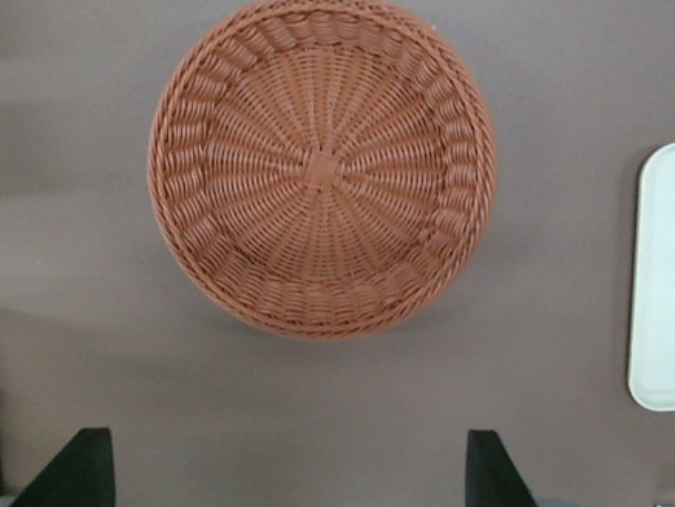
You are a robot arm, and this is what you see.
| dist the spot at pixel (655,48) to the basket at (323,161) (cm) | 31.1 |
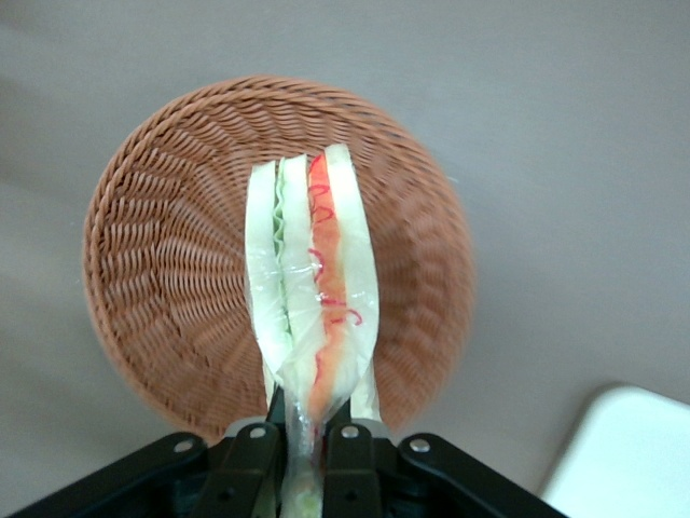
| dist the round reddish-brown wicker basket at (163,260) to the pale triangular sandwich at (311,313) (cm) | 24.8 |
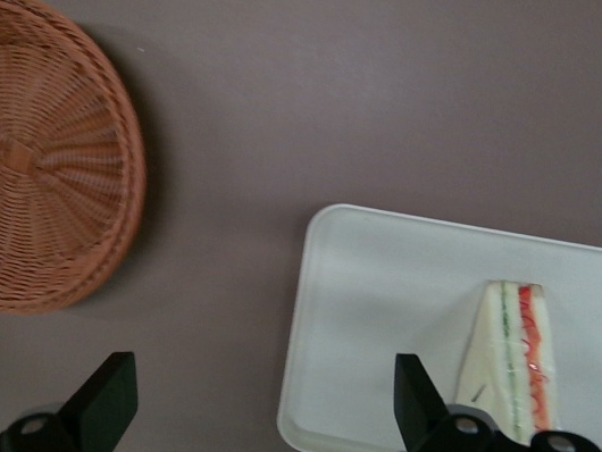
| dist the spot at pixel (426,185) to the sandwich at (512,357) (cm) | 16.1 |
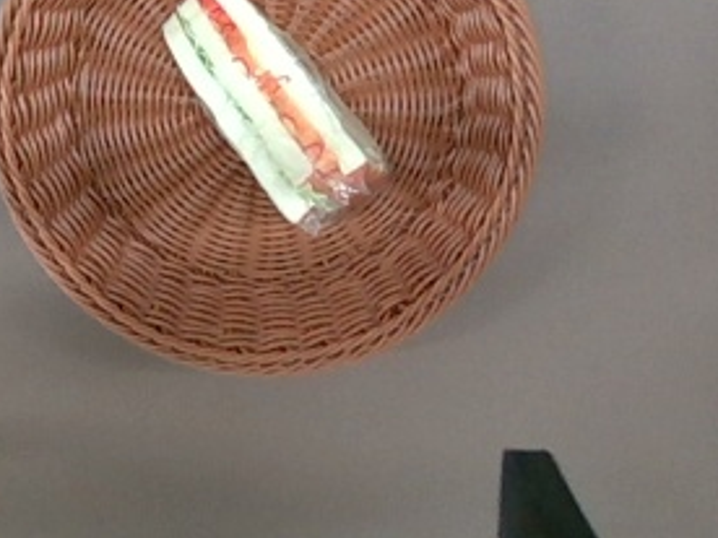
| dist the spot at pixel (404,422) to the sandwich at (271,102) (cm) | 25.1 |
